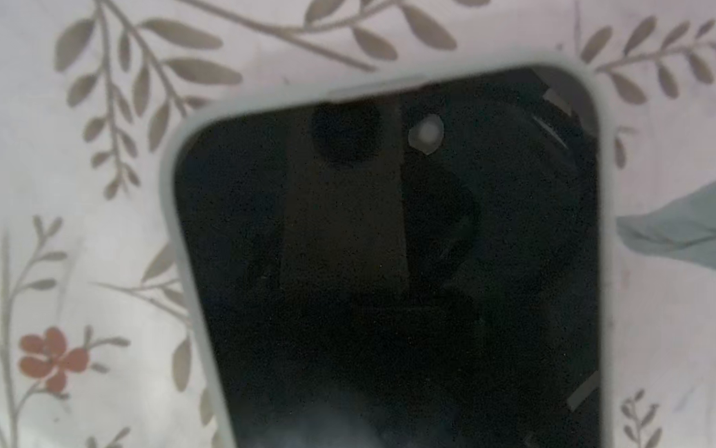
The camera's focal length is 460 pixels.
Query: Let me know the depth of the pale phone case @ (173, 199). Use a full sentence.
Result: As far as I can tell, the pale phone case @ (173, 199) is 87 mm from the camera.
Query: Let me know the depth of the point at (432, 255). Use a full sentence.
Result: As far as I can tell, the point at (432, 255) is 90 mm from the camera.
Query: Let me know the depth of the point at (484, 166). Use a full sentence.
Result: As far as I can tell, the point at (484, 166) is 88 mm from the camera.
